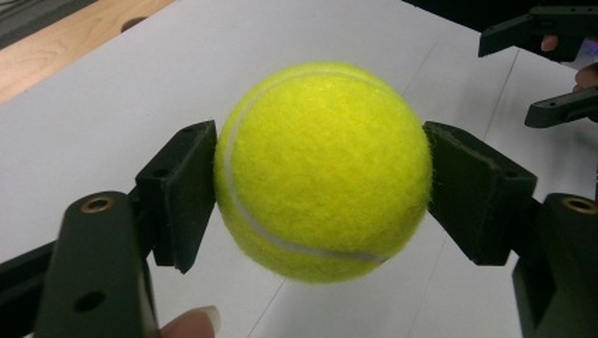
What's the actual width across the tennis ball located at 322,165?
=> approximately 6.6 cm
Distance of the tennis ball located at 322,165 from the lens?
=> approximately 8.2 cm
